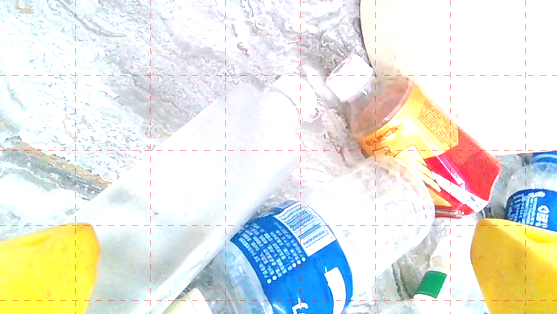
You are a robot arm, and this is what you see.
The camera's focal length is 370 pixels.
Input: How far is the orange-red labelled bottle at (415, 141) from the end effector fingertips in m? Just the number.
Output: 0.172
